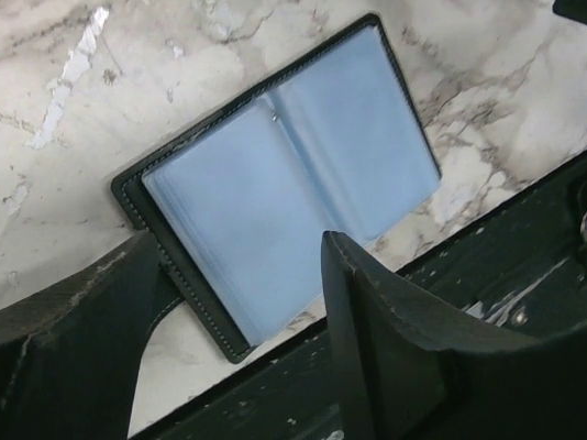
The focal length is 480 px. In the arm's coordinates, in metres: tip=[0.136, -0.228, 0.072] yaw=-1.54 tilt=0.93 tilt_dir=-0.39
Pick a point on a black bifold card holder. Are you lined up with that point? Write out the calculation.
Black bifold card holder: at (306, 162)
Spot straight below the gripper: (181, 220)
Gap right in the picture ≈ 0.060 m
Gap up in the picture ≈ 0.023 m
Picture right, in the arm's axes = (cos(yaw), sin(yaw)) = (cos(-1.54), sin(-1.54)) = (0.031, -1.000)
Picture up, in the arm's axes = (-sin(yaw), cos(yaw)) = (1.000, 0.031)
Move = gap right × picture right + gap up × picture up = 0.060 × (0.031, -1.000) + 0.023 × (1.000, 0.031) = (0.025, -0.059) m
New position = tip + move = (0.136, -0.228) + (0.025, -0.059) = (0.161, -0.287) m
Distance to move = √(0.025² + (-0.059)²) = 0.064 m
Lined up (within 0.02 m)? 0.064 ≥ 0.02, so no
